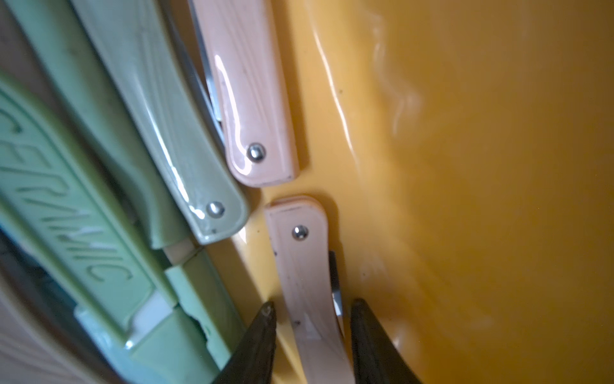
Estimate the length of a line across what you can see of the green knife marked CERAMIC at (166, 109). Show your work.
Physical size: about 1.7 cm
Opposite edges: (136, 126), (191, 97)
Size in the image = sqrt((191 - 136)^2 + (126 - 97)^2) = 62 px
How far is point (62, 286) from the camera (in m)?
0.061
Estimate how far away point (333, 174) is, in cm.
7.6
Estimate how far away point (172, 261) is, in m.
0.071
